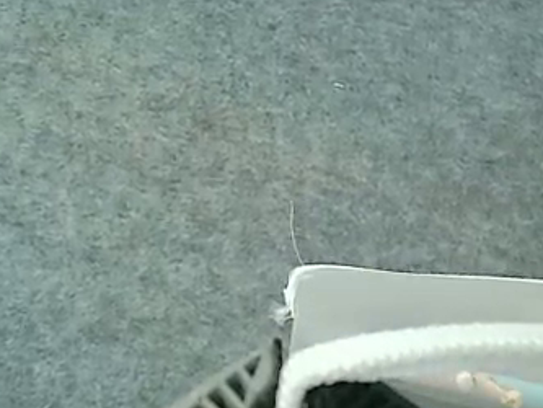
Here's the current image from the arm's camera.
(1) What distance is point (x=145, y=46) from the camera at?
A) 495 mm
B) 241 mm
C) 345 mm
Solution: C
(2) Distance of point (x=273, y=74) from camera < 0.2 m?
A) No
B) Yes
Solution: A
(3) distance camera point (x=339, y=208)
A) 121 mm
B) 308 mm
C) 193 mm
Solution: B
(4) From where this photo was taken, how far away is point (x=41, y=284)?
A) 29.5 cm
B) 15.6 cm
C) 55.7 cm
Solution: A
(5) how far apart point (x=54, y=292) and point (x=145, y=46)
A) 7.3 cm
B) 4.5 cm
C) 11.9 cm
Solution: C
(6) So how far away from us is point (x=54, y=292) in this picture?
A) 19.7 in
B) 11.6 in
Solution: B
